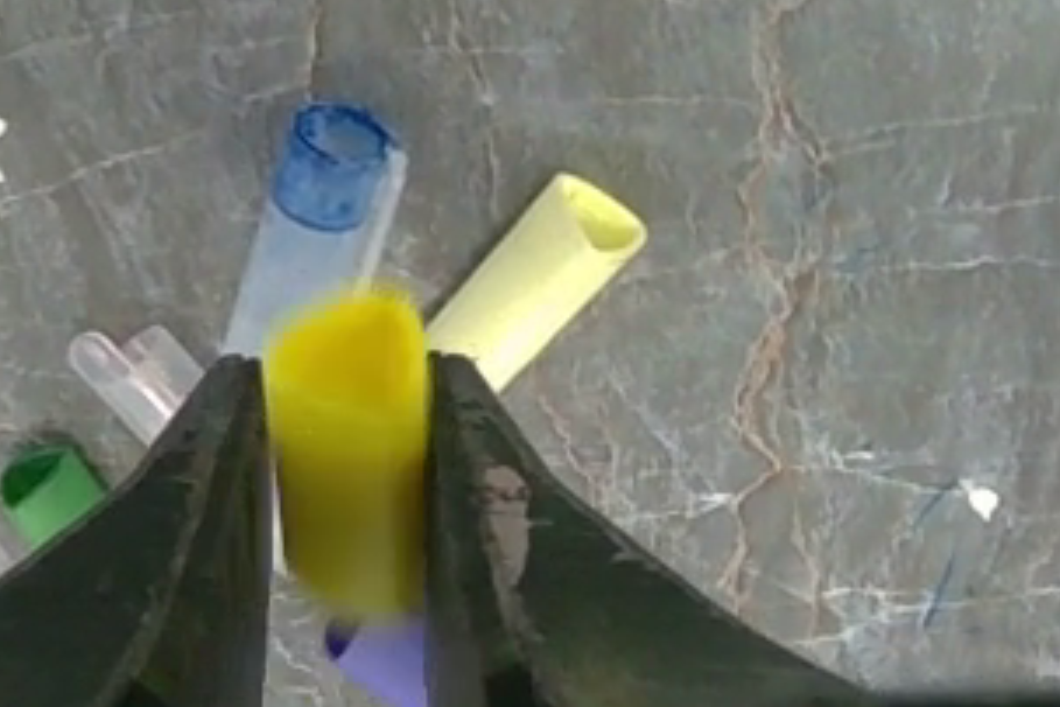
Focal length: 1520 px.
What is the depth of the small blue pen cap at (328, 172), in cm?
18.1
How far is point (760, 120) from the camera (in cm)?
16.7
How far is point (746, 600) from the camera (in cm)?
20.7
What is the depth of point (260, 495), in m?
0.14
